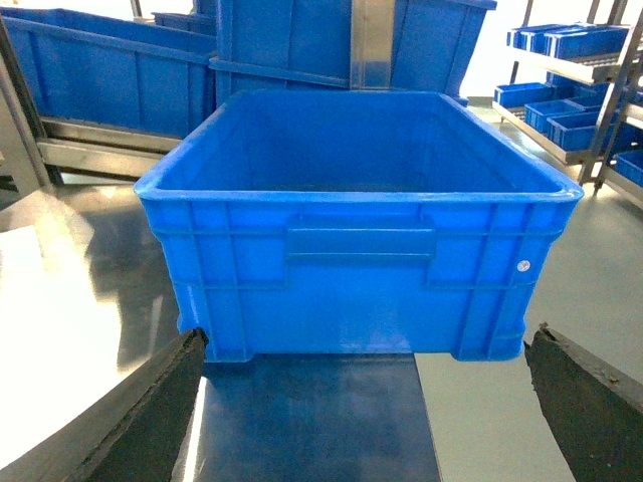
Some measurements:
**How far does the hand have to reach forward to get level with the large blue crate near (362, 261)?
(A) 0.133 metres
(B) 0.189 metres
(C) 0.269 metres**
(B) 0.189 metres

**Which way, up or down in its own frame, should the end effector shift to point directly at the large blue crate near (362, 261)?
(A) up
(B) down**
(B) down

